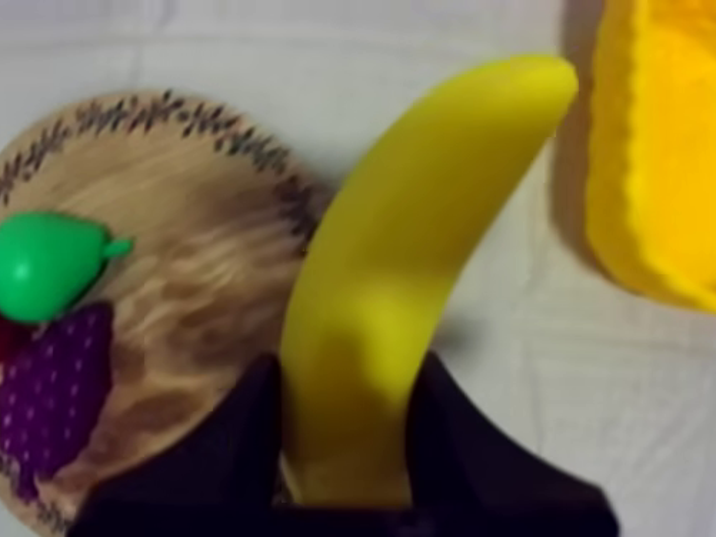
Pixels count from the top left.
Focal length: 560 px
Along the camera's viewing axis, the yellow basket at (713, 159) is 33.0 cm out.
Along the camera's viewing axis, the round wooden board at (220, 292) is 31.8 cm out.
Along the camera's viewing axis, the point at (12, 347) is 28.8 cm out.
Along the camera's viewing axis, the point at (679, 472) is 31.9 cm out.
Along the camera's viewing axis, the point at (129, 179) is 32.1 cm out.
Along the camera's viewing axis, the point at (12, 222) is 27.3 cm out.
